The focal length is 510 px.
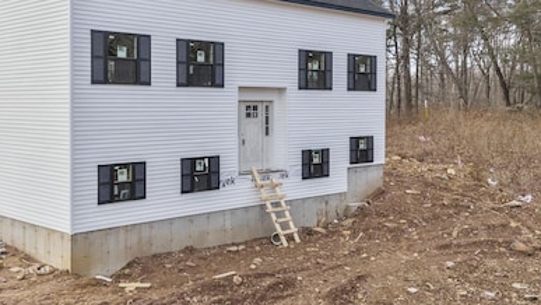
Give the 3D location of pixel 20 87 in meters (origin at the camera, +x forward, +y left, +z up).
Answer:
(9.78, 5.02, 1.29)

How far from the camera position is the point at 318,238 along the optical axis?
1271 centimetres

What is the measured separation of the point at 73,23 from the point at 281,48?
5.43 m

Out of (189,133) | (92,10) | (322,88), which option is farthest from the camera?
(322,88)

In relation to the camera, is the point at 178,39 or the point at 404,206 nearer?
the point at 178,39

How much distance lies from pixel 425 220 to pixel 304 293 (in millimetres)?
6094

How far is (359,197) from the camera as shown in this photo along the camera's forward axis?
15160 millimetres

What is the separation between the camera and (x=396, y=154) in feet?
67.6

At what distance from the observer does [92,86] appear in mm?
9127

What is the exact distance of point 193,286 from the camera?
348 inches

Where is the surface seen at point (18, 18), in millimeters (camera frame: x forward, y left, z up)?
(9738, 5074, 2684)

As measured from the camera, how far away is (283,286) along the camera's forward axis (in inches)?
357

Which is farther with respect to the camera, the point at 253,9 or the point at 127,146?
the point at 253,9

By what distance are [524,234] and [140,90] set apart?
925cm

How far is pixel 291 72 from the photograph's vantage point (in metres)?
12.9

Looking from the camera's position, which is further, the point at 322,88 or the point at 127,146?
the point at 322,88

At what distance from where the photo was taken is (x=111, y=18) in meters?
9.36

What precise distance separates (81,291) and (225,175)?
13.7 feet

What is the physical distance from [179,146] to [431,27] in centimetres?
2136

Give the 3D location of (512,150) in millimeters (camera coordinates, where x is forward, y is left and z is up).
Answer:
(19222, -8551, 122)

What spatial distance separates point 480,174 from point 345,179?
5.49m

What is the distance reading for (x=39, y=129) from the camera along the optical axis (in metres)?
9.42

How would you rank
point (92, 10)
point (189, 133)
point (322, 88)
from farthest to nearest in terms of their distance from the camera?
point (322, 88) > point (189, 133) > point (92, 10)
